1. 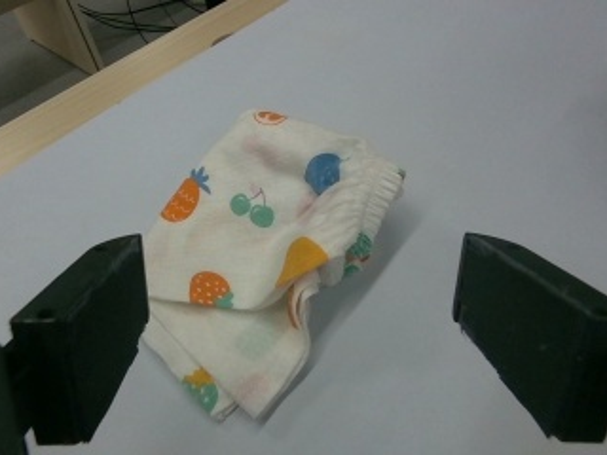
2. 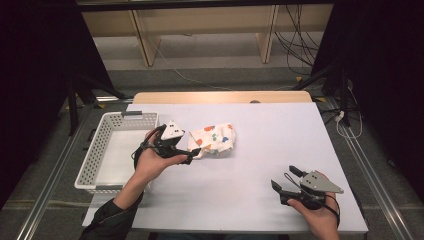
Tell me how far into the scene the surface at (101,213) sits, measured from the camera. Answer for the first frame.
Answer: 28.1 centimeters
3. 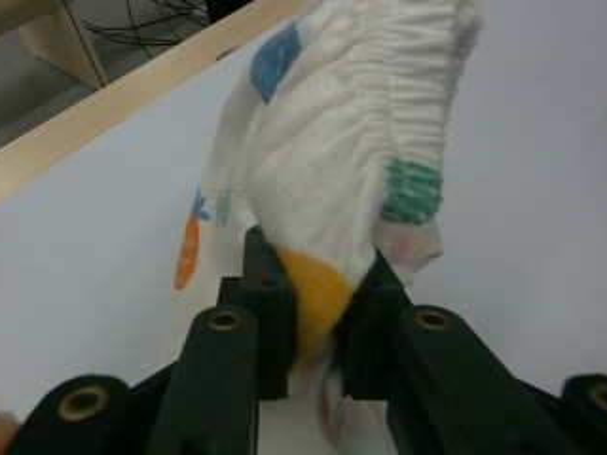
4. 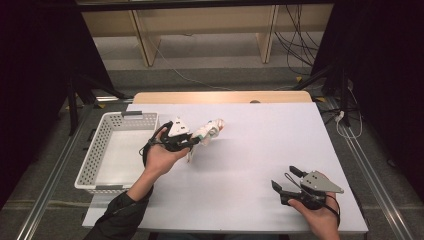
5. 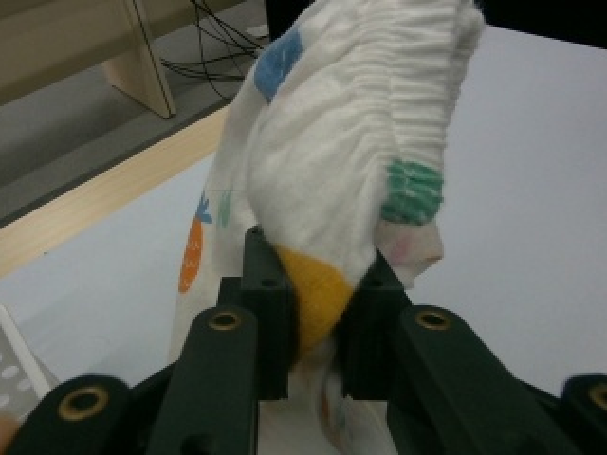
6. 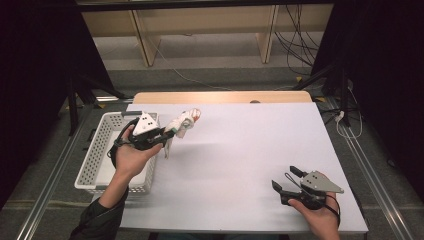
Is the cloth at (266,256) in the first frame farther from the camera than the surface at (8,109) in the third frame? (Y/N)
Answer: N
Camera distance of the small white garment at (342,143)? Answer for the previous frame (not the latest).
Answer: 8.2 centimeters
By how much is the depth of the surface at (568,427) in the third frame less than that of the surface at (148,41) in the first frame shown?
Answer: 166.3 centimeters
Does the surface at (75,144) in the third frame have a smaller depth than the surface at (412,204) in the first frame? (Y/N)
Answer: N
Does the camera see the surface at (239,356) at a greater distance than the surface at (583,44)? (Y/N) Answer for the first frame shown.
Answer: N
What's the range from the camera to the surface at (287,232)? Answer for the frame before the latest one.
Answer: 8.5 centimeters
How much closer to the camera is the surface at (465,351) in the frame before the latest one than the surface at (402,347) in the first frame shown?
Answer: 15.5 centimeters
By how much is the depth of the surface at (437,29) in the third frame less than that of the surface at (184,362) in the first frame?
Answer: 12.8 centimeters
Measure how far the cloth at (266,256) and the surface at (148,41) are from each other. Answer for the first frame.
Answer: 181.8 centimeters
